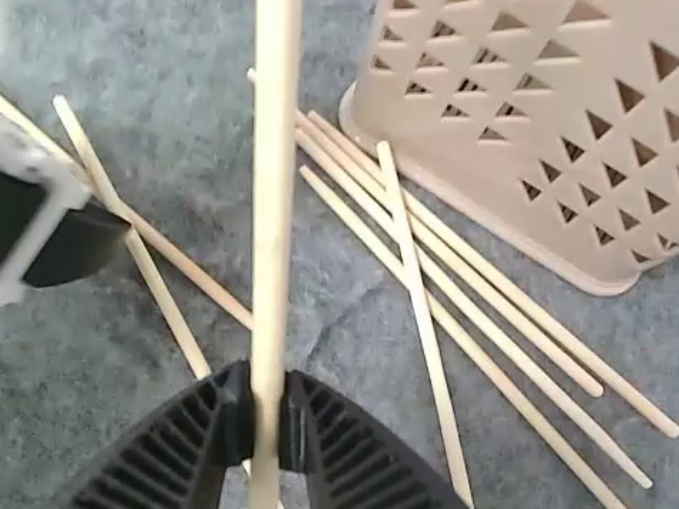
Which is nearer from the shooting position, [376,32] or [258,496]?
[258,496]

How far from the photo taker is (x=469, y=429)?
24.3 centimetres

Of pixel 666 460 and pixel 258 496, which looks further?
pixel 666 460

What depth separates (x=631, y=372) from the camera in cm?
26.1

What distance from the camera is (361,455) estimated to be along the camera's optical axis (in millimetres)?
105

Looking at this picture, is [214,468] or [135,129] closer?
[214,468]

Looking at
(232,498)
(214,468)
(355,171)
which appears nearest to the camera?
(214,468)

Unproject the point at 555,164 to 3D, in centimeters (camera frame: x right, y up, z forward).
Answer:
(7.3, 3.0, 22.4)

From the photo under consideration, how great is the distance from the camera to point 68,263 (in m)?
0.182

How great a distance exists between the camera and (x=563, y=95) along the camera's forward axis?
0.197 m

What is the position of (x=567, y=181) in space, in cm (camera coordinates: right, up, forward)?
(7.8, 2.5, 22.8)

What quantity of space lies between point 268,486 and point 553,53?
0.458 ft

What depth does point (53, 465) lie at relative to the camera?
0.216 meters

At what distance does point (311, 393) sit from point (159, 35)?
8.36 inches

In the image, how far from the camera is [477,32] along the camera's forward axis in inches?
7.71

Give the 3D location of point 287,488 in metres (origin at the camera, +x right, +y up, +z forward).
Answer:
(-0.018, -0.083, 0.225)

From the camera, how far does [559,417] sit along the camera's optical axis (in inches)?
9.85

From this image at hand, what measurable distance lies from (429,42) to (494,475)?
15.5 centimetres

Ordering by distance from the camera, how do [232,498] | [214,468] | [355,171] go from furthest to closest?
[355,171], [232,498], [214,468]

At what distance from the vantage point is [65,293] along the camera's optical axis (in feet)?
0.774

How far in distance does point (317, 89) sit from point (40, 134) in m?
0.115

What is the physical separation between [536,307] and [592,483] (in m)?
0.068

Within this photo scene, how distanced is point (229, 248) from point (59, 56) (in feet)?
0.364
